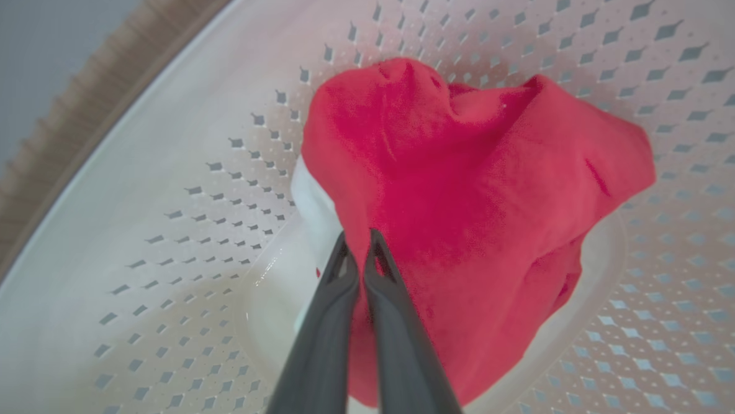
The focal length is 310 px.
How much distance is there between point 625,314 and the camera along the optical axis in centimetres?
18.2

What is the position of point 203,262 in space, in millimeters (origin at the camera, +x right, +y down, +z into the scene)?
(-92, 31, 172)

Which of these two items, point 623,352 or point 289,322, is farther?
point 289,322

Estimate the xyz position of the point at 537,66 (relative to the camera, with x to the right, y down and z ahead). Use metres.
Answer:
(0.082, -0.068, 0.141)

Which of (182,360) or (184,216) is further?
(182,360)

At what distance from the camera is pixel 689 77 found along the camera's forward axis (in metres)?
0.102

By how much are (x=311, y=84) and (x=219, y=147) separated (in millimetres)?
47

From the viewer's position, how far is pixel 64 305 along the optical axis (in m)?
0.111

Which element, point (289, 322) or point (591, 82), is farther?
point (289, 322)

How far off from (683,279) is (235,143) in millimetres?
233

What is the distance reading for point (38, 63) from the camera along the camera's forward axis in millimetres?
284

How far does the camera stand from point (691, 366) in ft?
0.450

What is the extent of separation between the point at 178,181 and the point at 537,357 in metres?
0.249

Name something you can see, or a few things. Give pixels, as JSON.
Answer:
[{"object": "bright red soft-fabric garment", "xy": [465, 196]}]

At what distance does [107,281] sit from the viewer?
124 mm

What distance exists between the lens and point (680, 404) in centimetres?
13.3

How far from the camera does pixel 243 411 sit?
0.192 meters

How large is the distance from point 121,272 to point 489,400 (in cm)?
24.4
